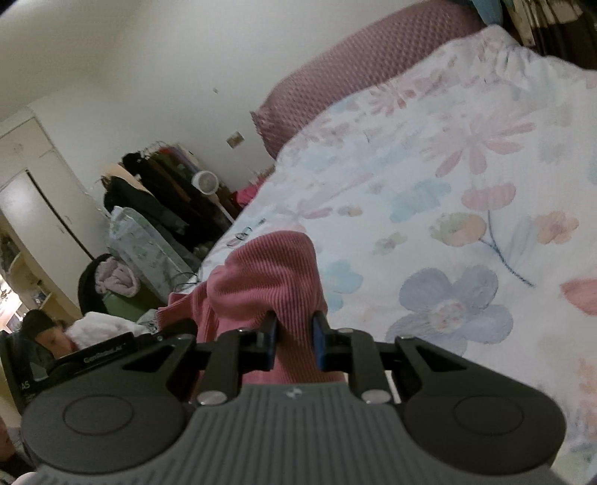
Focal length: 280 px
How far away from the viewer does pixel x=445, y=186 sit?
51.7 centimetres
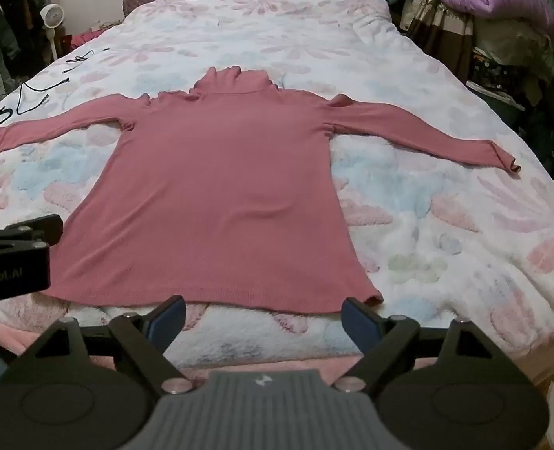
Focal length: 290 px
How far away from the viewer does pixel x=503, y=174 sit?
47.9 centimetres
